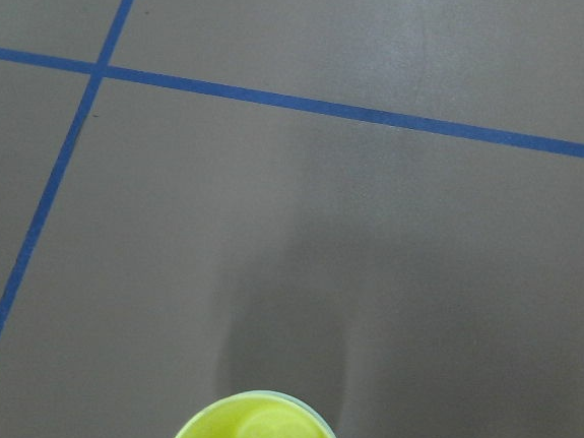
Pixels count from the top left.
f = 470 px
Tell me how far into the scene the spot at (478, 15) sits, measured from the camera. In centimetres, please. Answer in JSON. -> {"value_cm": 34.3}
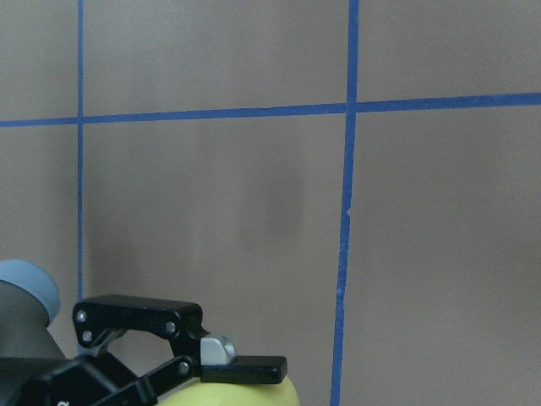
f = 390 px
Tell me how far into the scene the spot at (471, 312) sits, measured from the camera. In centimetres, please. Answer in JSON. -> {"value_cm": 34.7}
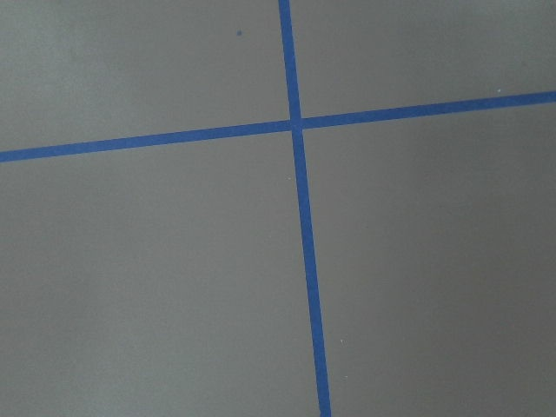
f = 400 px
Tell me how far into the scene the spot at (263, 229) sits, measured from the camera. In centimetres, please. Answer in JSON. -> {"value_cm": 36.3}
